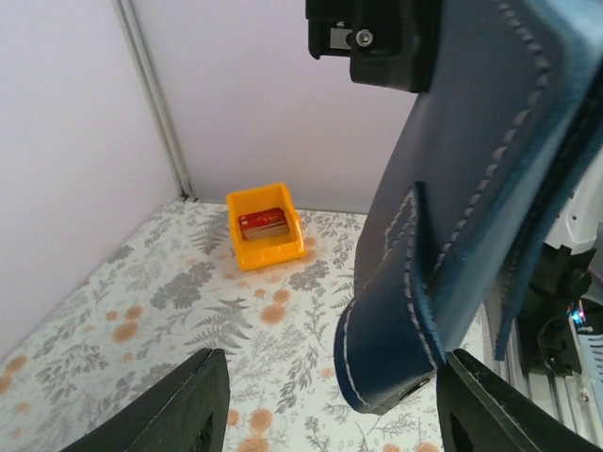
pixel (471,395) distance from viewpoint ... 7.3 cm
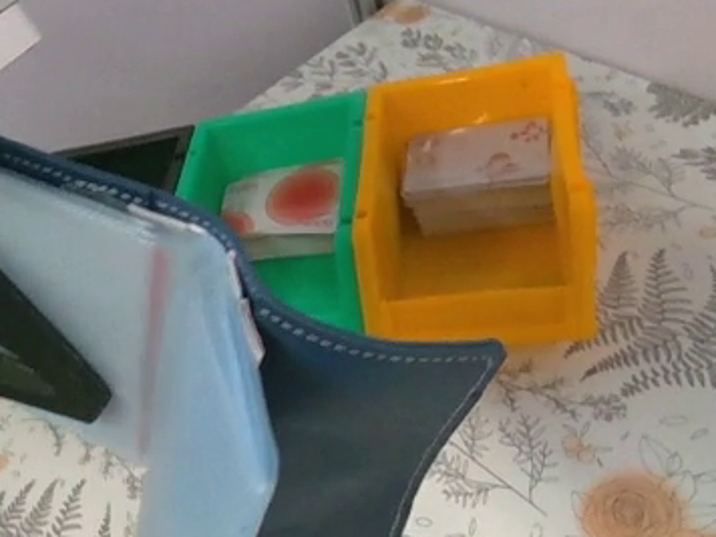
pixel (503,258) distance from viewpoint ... 55.0 cm
